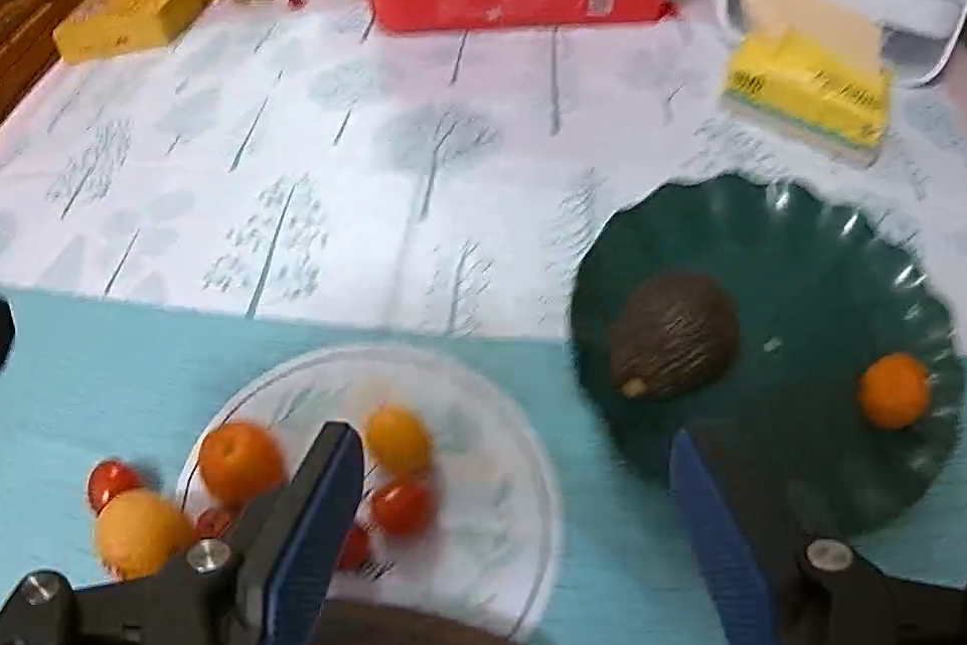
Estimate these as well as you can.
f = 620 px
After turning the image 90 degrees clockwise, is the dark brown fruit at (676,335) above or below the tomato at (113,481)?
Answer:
Below
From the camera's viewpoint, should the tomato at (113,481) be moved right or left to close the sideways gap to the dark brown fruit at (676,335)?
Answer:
Right
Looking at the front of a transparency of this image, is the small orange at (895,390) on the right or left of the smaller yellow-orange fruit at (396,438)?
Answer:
Right
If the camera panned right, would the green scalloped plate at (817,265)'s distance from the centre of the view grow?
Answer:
No
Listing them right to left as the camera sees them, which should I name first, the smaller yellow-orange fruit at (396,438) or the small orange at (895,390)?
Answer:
The small orange
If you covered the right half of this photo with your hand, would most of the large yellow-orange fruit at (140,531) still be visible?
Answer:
Yes
